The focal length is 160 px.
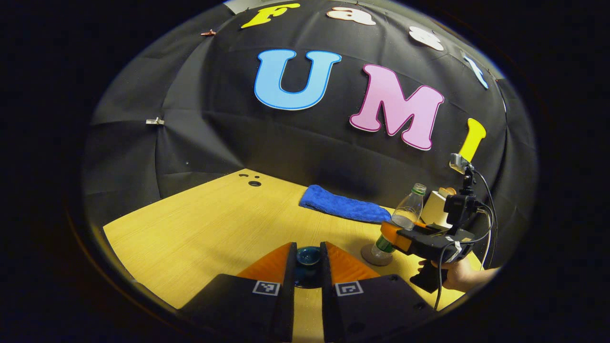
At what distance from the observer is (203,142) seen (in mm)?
629

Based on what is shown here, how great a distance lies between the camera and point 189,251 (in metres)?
0.193

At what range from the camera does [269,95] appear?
1.688 ft

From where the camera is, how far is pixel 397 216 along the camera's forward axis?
0.260 m

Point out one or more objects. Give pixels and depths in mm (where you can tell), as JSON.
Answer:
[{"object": "folded blue towel", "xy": [343, 205], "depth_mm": 554}, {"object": "wooden table", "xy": [200, 224], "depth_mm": 285}, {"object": "dark blue teacup lid", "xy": [308, 256], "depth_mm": 105}, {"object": "round brown coaster", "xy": [372, 259], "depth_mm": 283}, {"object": "white toaster", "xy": [434, 209]}, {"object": "clear water bottle", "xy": [409, 209]}]

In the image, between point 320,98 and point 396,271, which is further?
point 320,98

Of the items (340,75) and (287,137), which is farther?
(287,137)

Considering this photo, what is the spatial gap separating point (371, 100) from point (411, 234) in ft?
1.636

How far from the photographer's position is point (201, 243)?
0.230m

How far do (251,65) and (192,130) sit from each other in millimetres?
455

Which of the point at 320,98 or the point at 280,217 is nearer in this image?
the point at 280,217

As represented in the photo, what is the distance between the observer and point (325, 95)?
1.615 ft

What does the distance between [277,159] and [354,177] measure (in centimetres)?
34.8

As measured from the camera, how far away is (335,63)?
0.423 metres

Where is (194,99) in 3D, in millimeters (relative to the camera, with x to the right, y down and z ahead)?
(-552, -419, 517)

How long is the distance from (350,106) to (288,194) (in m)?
0.456

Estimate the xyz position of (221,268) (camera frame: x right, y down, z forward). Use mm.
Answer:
(-151, 195, 189)

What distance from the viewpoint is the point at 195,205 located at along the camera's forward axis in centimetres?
34.8
